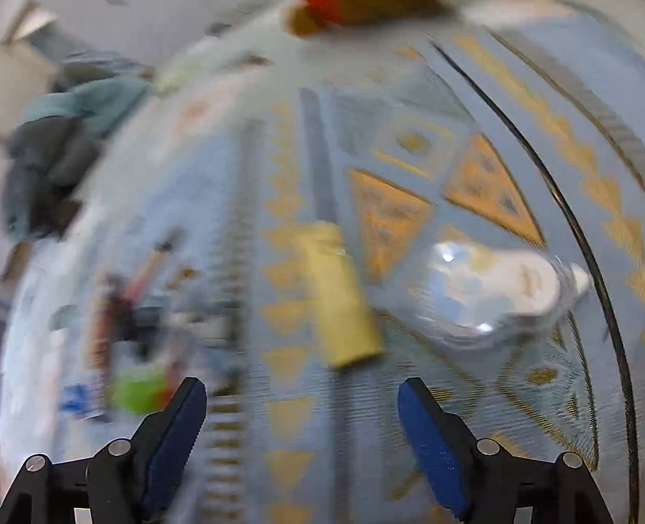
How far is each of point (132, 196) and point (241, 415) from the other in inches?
14.04

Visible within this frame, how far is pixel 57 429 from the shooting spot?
0.780 feet

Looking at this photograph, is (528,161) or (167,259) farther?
(167,259)

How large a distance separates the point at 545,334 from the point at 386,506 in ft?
0.31

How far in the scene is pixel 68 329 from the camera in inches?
12.32

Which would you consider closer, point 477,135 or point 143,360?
point 477,135

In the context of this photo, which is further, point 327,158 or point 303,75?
point 303,75

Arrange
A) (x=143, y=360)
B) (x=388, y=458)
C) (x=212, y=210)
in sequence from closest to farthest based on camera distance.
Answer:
(x=388, y=458) < (x=143, y=360) < (x=212, y=210)

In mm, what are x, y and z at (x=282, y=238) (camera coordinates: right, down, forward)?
(-24, -15, 195)

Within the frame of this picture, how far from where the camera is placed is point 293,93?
28.8 cm

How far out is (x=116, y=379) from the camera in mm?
216

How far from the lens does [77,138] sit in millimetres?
644

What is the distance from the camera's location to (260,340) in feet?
0.55

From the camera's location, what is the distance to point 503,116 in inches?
6.43

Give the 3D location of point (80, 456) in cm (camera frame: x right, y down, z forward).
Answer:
(-23.3, 18.2, 19.6)

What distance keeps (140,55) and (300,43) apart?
1949 mm

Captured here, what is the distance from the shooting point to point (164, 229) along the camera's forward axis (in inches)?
10.94

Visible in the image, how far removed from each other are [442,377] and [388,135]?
6.07 inches

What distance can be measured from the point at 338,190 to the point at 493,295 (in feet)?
0.37

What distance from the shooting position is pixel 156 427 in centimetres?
7.1

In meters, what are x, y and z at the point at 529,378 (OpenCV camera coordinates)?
(0.083, 0.042, 0.100)

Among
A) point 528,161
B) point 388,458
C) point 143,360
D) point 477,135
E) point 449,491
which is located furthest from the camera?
point 143,360
